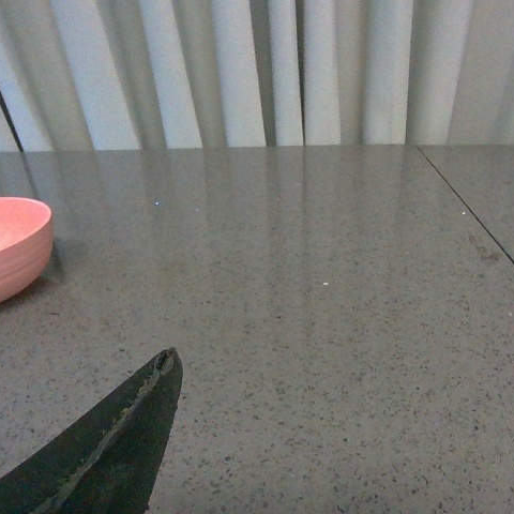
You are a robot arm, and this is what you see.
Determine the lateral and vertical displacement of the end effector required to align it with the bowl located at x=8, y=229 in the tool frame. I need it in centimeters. 27.9 centimeters to the left, then 9.6 centimeters down
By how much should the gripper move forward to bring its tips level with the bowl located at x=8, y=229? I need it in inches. Around 10.6 inches
